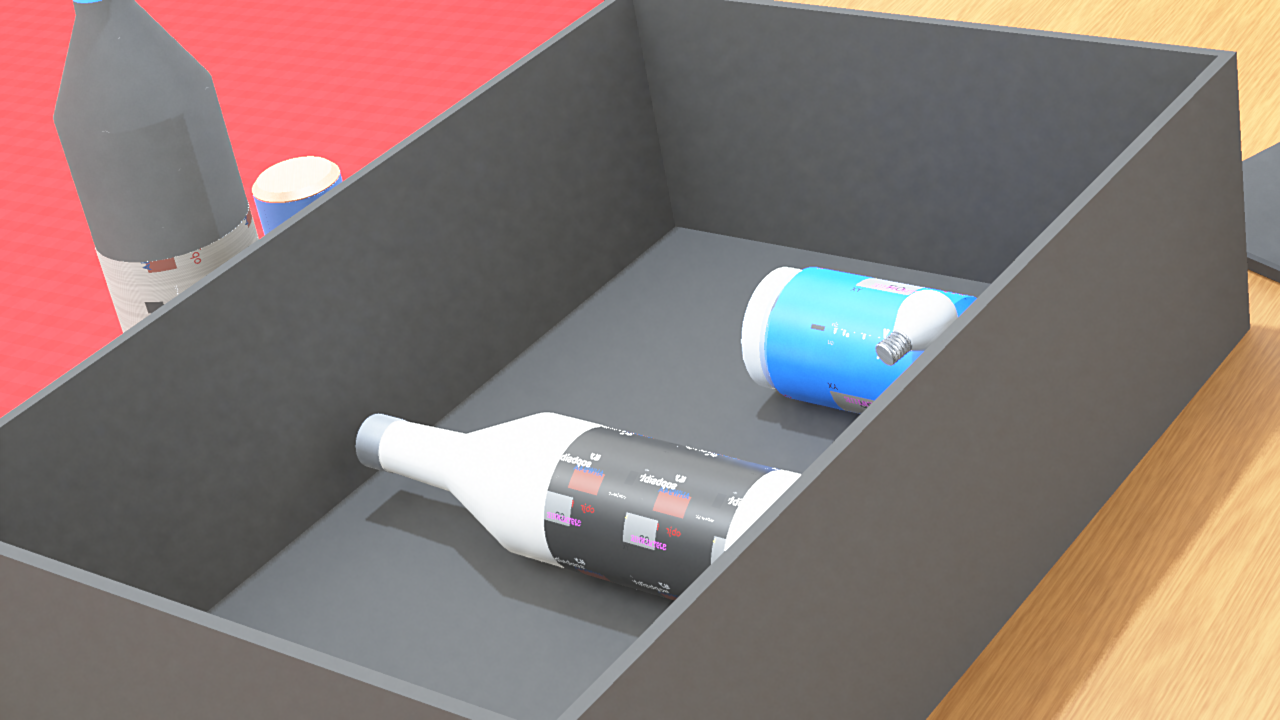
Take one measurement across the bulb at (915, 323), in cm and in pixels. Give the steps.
Real size ~ 4.7 cm
Endpoints: (880, 359), (944, 296)
Size in the image = sqrt((944 - 880)**2 + (359 - 296)**2) = 90 px
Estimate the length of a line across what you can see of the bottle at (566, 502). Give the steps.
Real size ~ 7.4 cm
Endpoints: (551, 563), (586, 422)
Size in the image = sqrt((586 - 551)**2 + (563 - 422)**2) = 145 px
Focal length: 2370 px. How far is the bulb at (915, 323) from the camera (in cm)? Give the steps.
Distance from the camera = focal length * real size / size in the image = 2370 * 4.7 / 90 = 123.8 cm
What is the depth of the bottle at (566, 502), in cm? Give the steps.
Distance from the camera = focal length * real size / size in the image = 2370 * 7.4 / 145 = 121.0 cm
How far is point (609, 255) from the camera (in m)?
1.496
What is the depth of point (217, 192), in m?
1.289
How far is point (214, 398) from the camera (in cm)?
123.9
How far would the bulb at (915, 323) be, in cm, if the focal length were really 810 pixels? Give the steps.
Distance from the camera = focal length * real size / size in the image = 810 * 4.7 / 90 = 42.3 cm
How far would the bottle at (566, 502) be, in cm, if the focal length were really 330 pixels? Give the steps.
Distance from the camera = focal length * real size / size in the image = 330 * 7.4 / 145 = 16.8 cm
